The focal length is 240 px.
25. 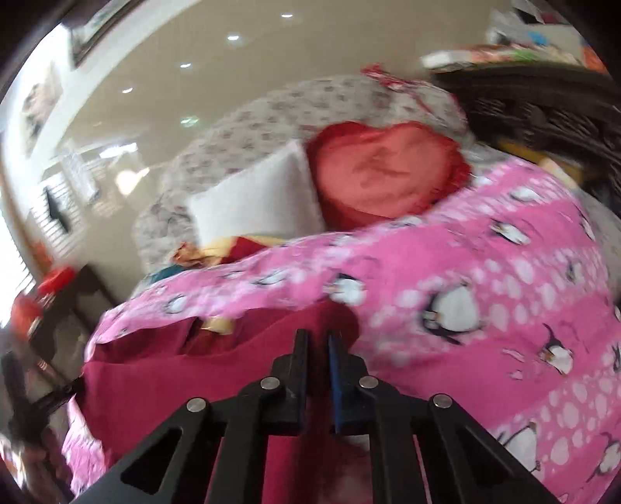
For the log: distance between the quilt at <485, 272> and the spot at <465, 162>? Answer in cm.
46.0 cm

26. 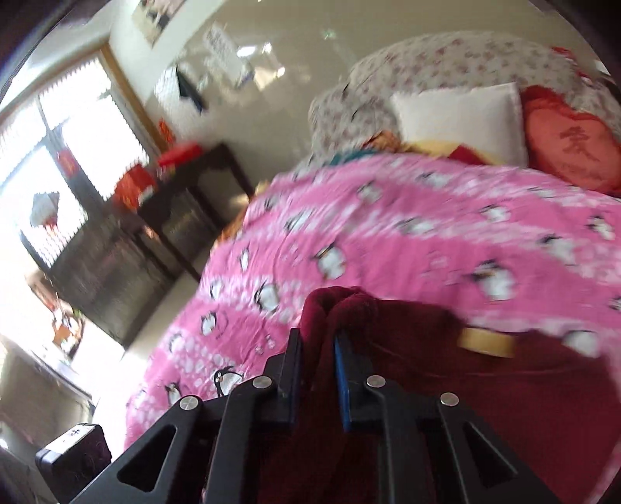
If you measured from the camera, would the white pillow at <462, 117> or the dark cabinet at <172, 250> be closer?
the white pillow

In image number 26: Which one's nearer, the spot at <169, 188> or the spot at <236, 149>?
the spot at <169, 188>

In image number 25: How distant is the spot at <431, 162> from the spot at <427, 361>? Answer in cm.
48.6 cm

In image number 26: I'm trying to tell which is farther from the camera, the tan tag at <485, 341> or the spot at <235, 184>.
the spot at <235, 184>

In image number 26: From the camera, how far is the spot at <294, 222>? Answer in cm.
37.1 cm

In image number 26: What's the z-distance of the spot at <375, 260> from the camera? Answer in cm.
25.3 cm

